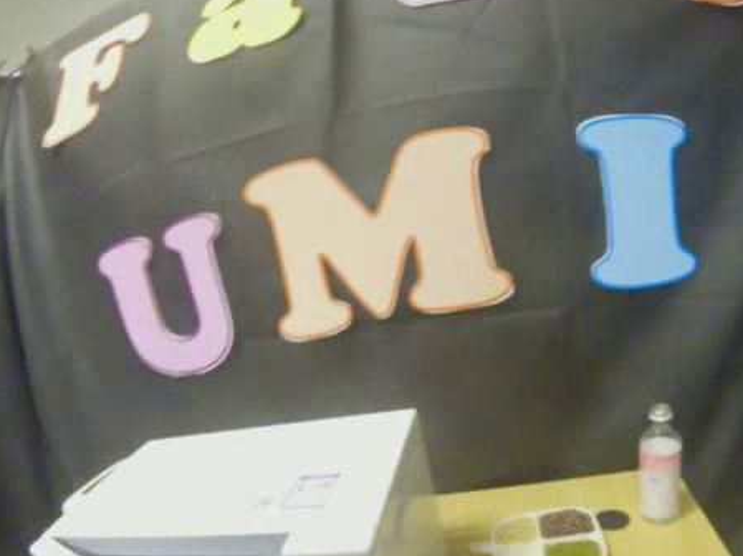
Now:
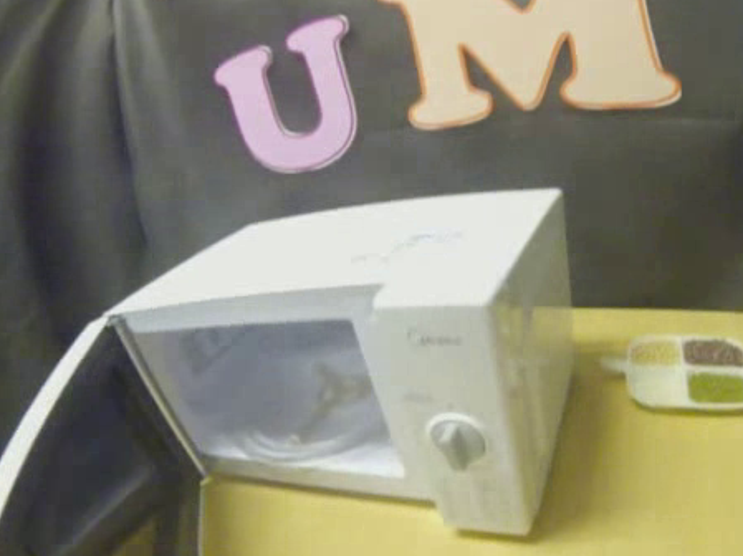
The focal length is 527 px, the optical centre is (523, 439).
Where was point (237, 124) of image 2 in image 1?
[123, 320]
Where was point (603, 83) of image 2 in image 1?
[445, 287]
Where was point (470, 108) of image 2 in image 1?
[332, 320]
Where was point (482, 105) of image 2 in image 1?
[342, 316]
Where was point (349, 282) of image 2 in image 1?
[259, 530]
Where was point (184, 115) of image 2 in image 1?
[72, 296]
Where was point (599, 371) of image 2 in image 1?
[470, 554]
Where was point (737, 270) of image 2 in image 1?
[577, 438]
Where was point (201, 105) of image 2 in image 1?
[87, 292]
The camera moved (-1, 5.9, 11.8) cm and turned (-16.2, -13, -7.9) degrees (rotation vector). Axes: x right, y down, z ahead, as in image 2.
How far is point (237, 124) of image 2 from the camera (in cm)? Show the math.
In image 1: (123, 320)
Lens distortion: too large to triangulate
Depth by eye: about 57.9 cm
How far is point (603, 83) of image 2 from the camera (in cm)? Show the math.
In image 1: (445, 287)
Lens distortion: too large to triangulate
Depth by eye: about 51.4 cm
